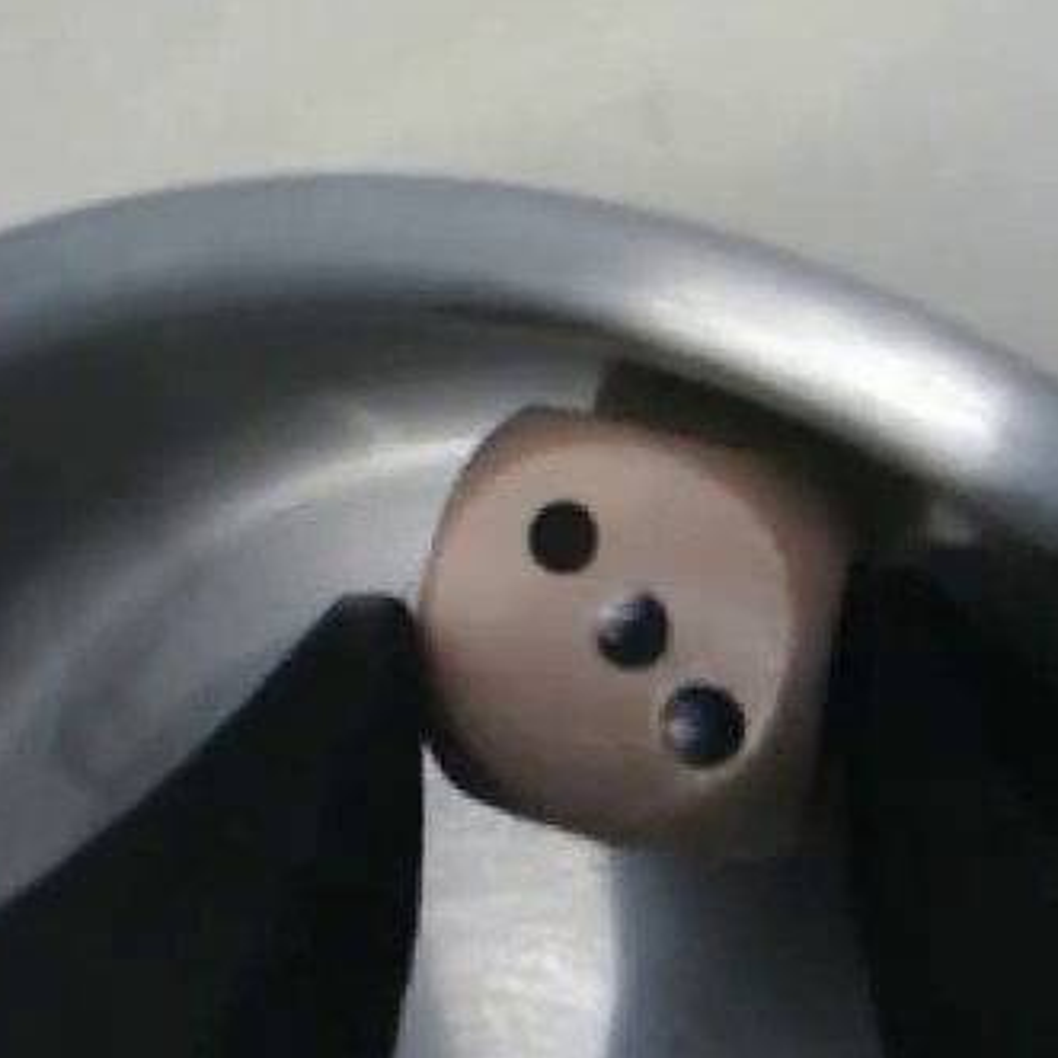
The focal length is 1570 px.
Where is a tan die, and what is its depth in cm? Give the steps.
Location: (631, 586)
Edges: (594, 836), (657, 432)
Apparent span = √((657 − 594)² + (836 − 432)²) = 409 px
Actual span ≈ 2.8 cm
Depth = focal length × actual span / apparent span = 1570 × 2.8 / 409 = 10.7 cm
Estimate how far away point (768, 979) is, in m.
0.132
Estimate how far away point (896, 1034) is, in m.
0.107
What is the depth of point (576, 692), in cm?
10.6
